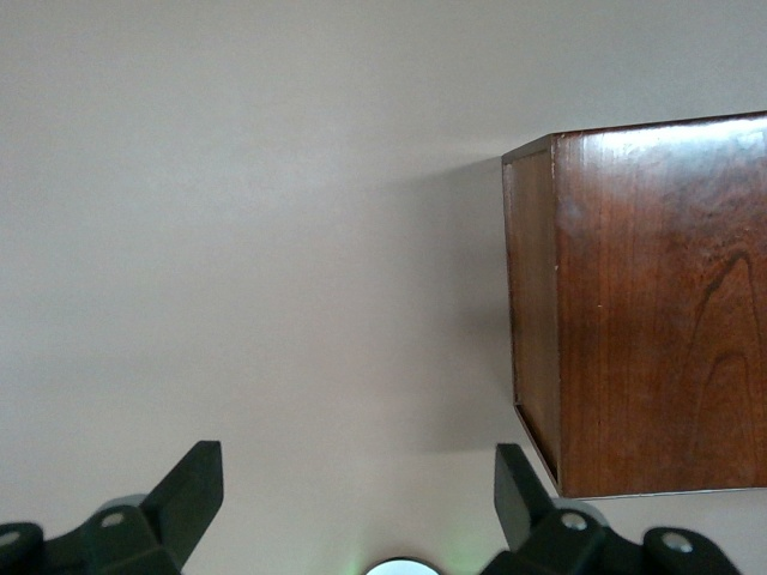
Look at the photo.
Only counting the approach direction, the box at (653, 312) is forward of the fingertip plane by 248 millimeters.
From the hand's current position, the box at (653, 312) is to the right.
